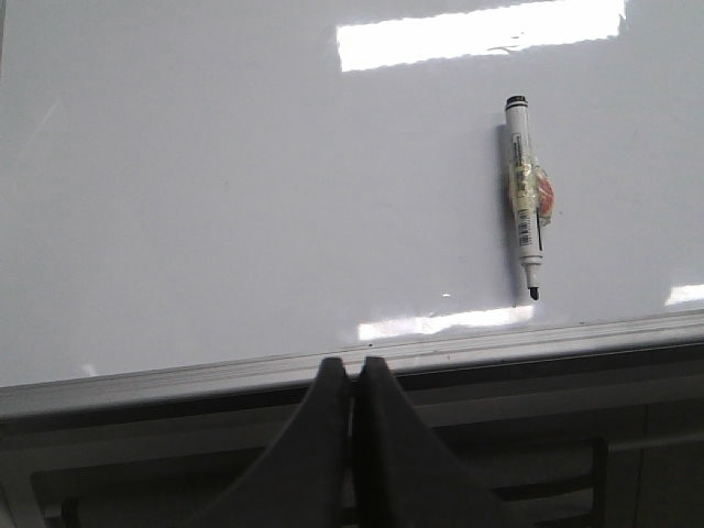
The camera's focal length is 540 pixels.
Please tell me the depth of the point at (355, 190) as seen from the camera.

~36.6 cm.

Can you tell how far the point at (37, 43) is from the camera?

~38.1 cm.

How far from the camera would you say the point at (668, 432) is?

~41.9 cm.

